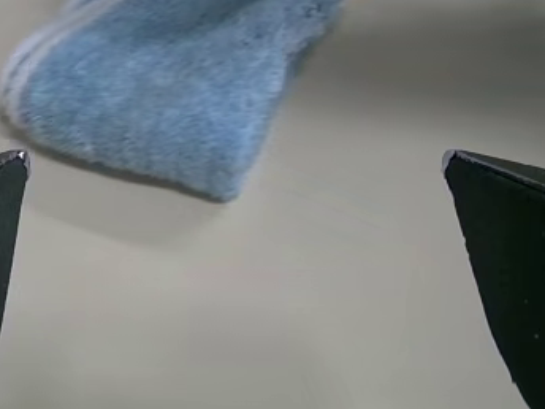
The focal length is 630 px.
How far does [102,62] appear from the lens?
0.25 metres

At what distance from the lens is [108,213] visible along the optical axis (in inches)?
9.21

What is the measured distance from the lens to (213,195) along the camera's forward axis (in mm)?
239

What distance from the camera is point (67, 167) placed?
24.7 cm

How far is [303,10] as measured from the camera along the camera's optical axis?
277 mm

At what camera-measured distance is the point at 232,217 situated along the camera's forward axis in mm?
237

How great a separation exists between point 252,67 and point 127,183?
69mm

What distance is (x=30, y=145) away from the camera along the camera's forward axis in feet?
0.84

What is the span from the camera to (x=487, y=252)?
9.8 centimetres

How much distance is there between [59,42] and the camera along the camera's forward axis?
0.26m

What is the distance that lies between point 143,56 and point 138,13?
39 millimetres

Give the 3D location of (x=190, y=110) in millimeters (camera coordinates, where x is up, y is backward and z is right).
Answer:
(36, -235, -31)

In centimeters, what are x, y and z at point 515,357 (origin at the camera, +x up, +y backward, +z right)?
(-2.0, -9.0, 3.2)

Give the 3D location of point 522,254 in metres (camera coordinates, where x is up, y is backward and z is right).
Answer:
(-0.006, -0.088, 0.033)
